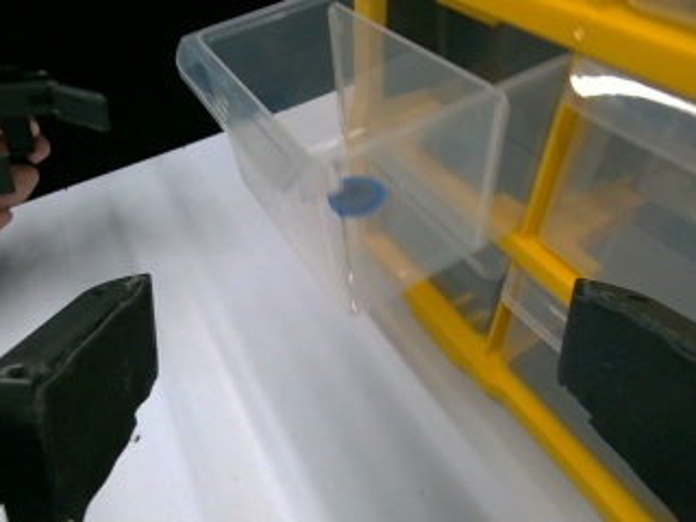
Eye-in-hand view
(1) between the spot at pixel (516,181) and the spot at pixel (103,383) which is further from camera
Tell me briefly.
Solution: It would be the spot at pixel (516,181).
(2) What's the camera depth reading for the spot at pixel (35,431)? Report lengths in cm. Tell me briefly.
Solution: Looks like 5.6 centimetres.
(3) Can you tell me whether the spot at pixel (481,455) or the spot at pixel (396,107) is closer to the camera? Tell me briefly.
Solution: Should be the spot at pixel (396,107).
